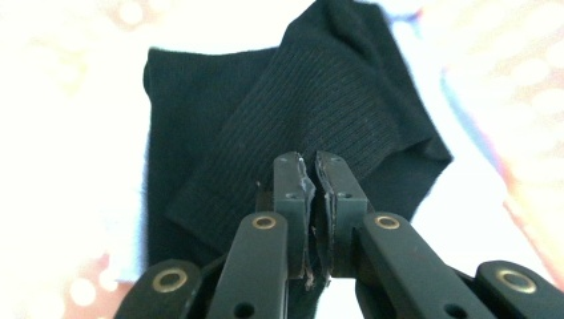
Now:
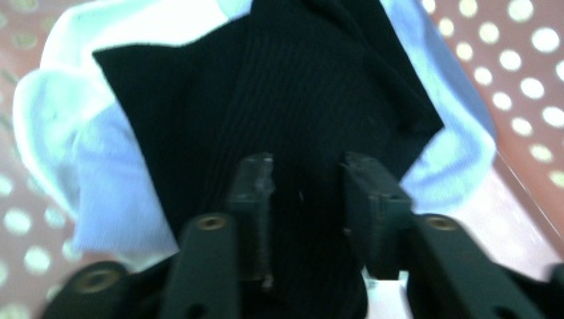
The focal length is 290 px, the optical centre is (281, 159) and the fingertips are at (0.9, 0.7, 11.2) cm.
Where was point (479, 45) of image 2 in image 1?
[492, 97]
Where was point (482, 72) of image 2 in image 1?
[494, 120]
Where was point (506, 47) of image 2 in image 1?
[518, 101]
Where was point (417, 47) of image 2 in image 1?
[431, 91]
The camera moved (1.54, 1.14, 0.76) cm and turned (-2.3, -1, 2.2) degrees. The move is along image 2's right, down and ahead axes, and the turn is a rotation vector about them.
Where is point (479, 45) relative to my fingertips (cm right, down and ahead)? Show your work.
Match in image 1: (492, 97)
Lens distortion: small
With the camera's turn undone = (492, 97) rotated by (2.3, 1, -2.2) degrees = (499, 75)
Shift in y = 75 - 45 = 30 px
Pixels from centre = 75 - 159 = -84 px
Depth = (focal length * move down - pixels from centre * move ahead) / shift = (290 * 1.14 - (-84) * 0.76) / 30 = (330.6 - (-63.84)) / 30 = 394.44 / 30 = 13.1 cm
Right of the camera = (x - centre x) * depth / focal length = (479 - 281) * 13.1 / 290 = 8.9 cm
Down from the camera = (y - centre y) * depth / focal length = (45 - 159) * 13.1 / 290 = -5.1 cm
From the fingertips = (right, down, depth) - fingertips = (8.9, -5.1, 13.1) - (0.9, 0.7, 11.2) = (8.0, -5.8, 1.9) cm
Between the fingers? no
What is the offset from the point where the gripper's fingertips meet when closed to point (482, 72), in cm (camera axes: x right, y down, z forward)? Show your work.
Match in image 1: (494, 120)
Lens distortion: small
With the camera's turn undone = (494, 120) rotated by (2.3, 1, -2.2) degrees = (501, 99)
Shift in y = 99 - 72 = 27 px
Pixels from centre = 99 - 159 = -60 px
Depth = (focal length * move down - pixels from centre * move ahead) / shift = (290 * 1.14 - (-60) * 0.76) / 27 = (330.6 - (-45.6)) / 27 = 376.2 / 27 = 13.9 cm
Right of the camera = (x - centre x) * depth / focal length = (482 - 281) * 13.9 / 290 = 9.6 cm
Down from the camera = (y - centre y) * depth / focal length = (72 - 159) * 13.9 / 290 = -4.2 cm
From the fingertips = (right, down, depth) - fingertips = (9.6, -4.2, 13.9) - (0.9, 0.7, 11.2) = (8.7, -4.9, 2.7) cm
Between the fingers? no
